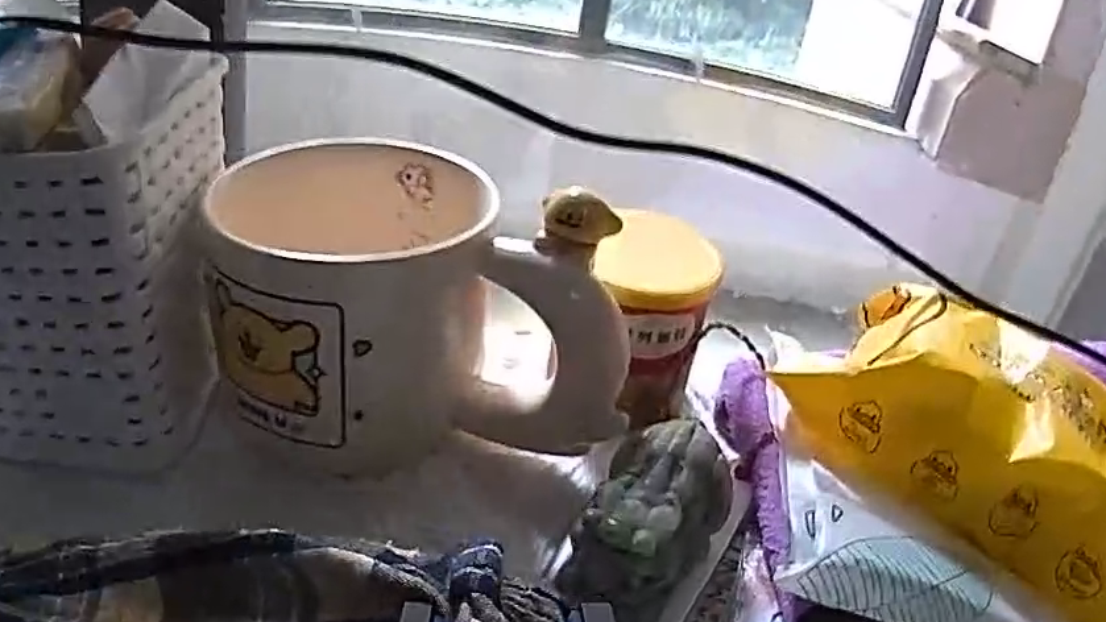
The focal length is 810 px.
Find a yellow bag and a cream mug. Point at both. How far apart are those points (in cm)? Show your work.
Yellow bag: pixel (948, 410), depth ≈ 20.7 cm
Cream mug: pixel (398, 291), depth ≈ 22.1 cm
Offset across the image ≈ 15.9 cm
Depth offset = 22.1 - 20.7 = 1.4 cm
Total distance = √(offset across the image² + depth offset²) = √(15.9² + 1.4²) = 16.0 cm
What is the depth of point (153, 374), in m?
0.229
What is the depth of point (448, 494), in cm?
25.6
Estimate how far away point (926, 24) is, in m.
1.546
